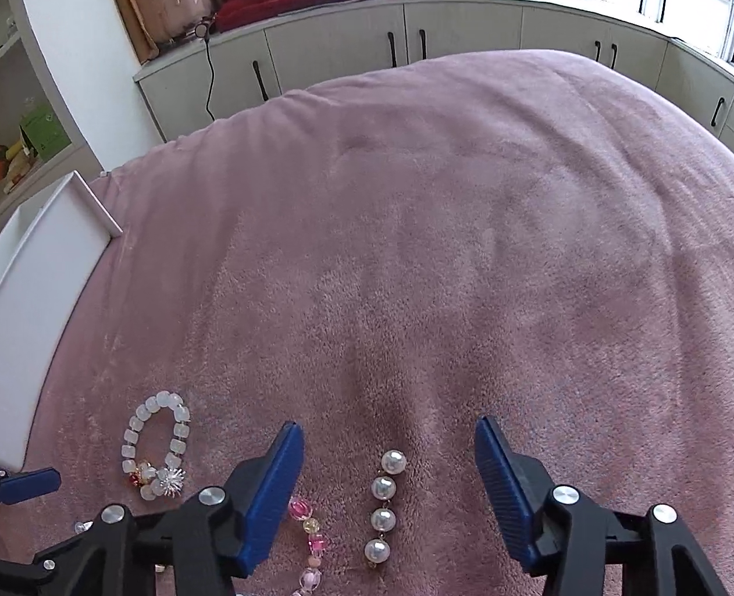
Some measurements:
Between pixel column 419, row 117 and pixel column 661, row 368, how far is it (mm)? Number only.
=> 300
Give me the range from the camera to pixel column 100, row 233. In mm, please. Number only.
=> 316
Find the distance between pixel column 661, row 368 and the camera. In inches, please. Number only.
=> 5.8
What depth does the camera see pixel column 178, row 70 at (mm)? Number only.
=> 687
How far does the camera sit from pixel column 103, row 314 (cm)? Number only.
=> 26.3
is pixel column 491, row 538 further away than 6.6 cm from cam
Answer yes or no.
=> Yes
